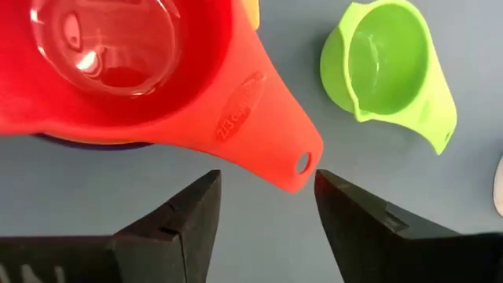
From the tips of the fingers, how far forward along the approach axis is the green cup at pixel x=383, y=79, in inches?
3.2 in.
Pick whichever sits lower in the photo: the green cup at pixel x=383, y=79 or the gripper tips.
The gripper tips.
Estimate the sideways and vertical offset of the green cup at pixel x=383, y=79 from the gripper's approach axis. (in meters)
0.079 m to the right and 0.035 m up.
